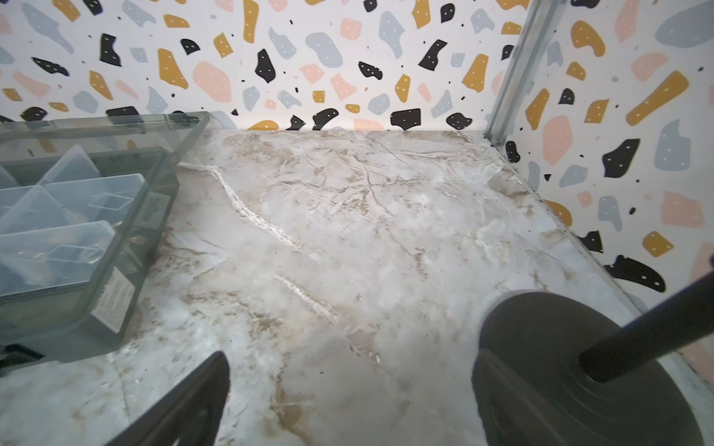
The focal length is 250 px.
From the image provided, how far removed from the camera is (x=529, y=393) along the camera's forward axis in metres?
0.071

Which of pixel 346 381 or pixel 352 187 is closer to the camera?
pixel 346 381

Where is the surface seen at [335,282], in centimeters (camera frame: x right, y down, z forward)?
(-1.4, 5.0, 21.8)

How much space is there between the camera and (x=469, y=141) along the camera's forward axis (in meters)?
0.407

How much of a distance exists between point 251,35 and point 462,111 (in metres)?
0.369

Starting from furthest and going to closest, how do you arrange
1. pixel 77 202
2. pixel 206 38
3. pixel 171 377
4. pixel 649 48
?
1. pixel 206 38
2. pixel 649 48
3. pixel 77 202
4. pixel 171 377

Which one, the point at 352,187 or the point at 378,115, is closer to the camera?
the point at 352,187

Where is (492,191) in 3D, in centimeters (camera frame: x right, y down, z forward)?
(17.7, -3.5, 31.5)

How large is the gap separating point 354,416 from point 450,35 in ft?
1.537

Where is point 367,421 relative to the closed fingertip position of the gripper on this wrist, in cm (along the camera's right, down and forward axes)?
(1.0, 6.2, 5.7)

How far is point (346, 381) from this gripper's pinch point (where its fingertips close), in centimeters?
8.6

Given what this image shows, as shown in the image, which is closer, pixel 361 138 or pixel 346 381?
pixel 346 381

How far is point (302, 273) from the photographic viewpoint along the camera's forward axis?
0.734 feet

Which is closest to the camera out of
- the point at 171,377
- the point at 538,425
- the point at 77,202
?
the point at 538,425

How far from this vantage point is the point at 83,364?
0.554 ft

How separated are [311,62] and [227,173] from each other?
0.711 ft

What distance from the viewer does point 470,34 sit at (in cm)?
38.4

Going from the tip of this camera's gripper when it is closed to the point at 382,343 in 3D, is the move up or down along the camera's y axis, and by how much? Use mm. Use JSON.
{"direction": "down", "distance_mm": 33}

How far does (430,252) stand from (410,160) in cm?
16.5

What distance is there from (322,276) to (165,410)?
6.20 inches

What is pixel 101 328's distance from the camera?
0.520 feet

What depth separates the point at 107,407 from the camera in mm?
153

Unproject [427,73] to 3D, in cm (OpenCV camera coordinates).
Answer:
(12.5, -23.0, 41.5)

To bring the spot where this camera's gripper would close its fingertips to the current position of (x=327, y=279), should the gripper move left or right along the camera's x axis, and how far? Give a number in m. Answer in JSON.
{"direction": "left", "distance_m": 0.020}

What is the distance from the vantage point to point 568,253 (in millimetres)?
247

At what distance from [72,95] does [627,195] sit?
796 millimetres

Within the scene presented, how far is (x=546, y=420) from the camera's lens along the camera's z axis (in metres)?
0.062
